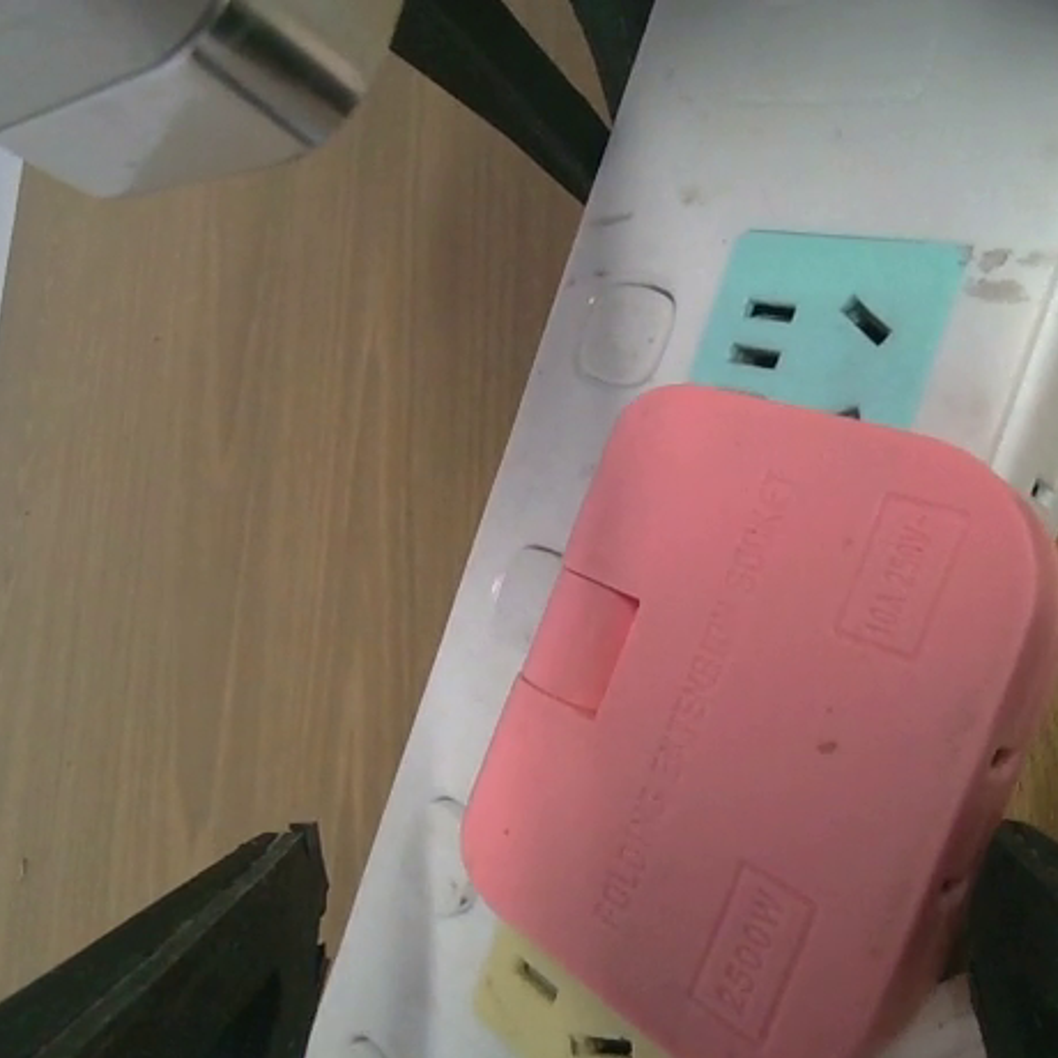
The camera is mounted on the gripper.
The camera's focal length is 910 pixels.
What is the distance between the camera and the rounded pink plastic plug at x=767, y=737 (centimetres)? It's 8.9 centimetres away.
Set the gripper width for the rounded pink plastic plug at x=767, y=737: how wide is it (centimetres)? 5.5 centimetres or so.
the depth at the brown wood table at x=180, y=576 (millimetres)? About 272 millimetres.
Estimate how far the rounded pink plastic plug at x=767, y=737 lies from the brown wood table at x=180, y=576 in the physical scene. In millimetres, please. Somewhere around 238 millimetres.
